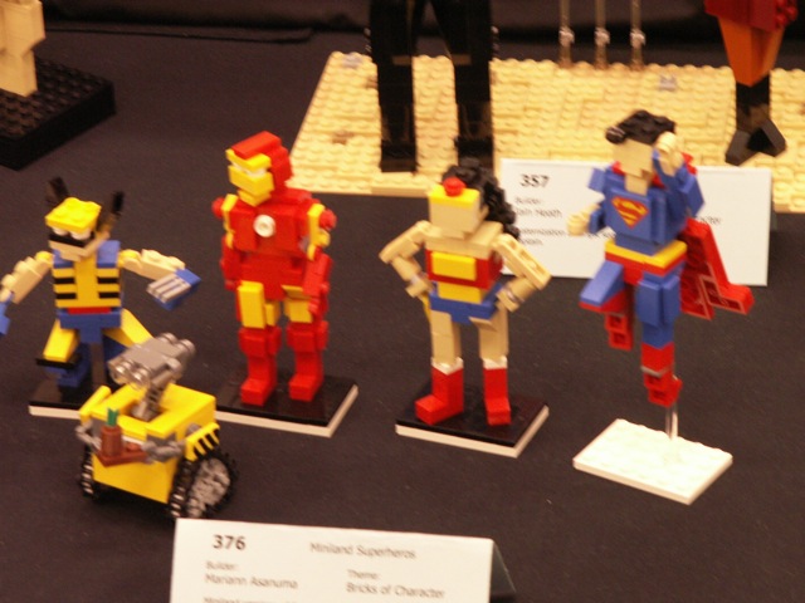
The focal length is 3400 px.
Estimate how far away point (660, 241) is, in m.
1.19
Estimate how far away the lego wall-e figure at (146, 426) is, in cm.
122.6
